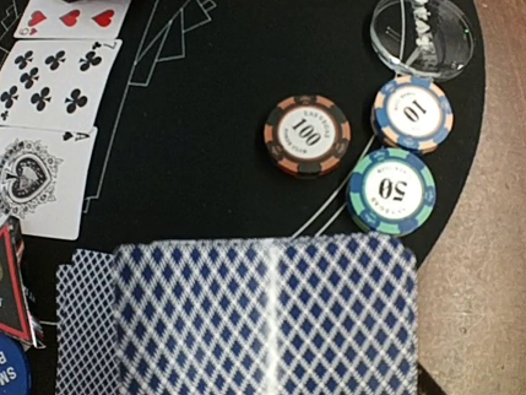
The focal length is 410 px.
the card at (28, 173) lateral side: left
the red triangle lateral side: left
